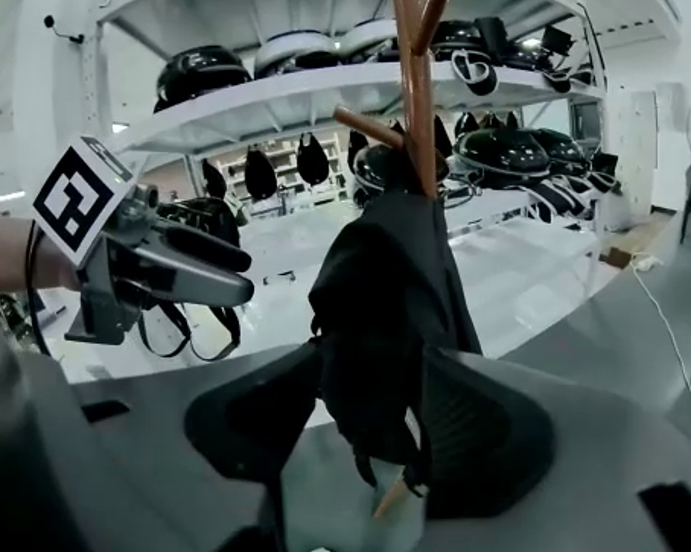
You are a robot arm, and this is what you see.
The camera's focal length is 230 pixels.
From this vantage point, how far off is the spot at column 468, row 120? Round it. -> 103cm
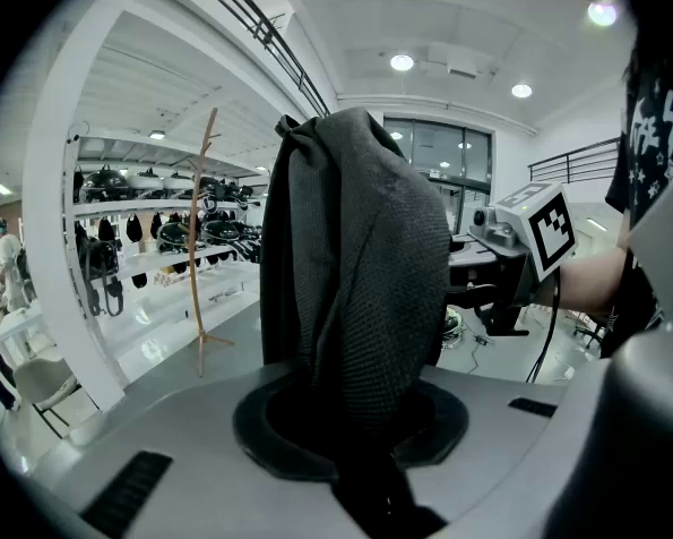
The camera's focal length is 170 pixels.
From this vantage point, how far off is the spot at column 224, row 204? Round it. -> 142cm
